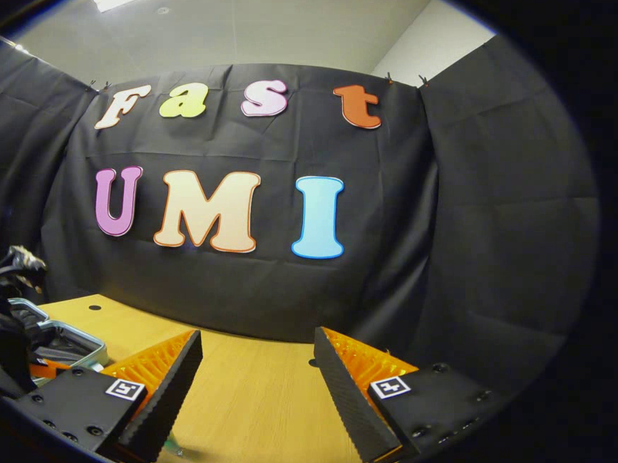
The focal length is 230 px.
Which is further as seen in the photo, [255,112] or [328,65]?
[328,65]

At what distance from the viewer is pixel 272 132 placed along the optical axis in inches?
31.11

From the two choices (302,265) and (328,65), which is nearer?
(302,265)

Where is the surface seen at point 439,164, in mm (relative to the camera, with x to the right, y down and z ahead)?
(548, -294, 787)

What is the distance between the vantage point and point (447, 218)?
736 mm

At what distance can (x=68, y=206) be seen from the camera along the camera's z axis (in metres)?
0.615

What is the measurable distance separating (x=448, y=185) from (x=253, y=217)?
0.738 meters

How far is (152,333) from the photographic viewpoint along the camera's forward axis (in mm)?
546

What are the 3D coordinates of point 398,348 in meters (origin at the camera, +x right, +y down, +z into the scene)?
(0.400, 0.536, 0.785)

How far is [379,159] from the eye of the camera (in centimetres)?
79.8

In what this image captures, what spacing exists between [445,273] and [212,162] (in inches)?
37.66

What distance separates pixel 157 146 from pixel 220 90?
40.2cm

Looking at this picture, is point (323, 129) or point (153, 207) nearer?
point (153, 207)

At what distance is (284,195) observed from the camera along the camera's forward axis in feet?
2.514

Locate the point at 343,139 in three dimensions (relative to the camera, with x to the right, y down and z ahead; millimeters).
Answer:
(144, -386, 800)

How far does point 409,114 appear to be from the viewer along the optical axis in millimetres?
828

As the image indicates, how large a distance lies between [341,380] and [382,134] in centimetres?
93.1

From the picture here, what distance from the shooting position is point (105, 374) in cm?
5.2

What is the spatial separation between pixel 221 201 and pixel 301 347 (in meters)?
0.645

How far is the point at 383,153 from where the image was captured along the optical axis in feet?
2.631

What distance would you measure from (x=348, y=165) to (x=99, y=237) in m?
1.052
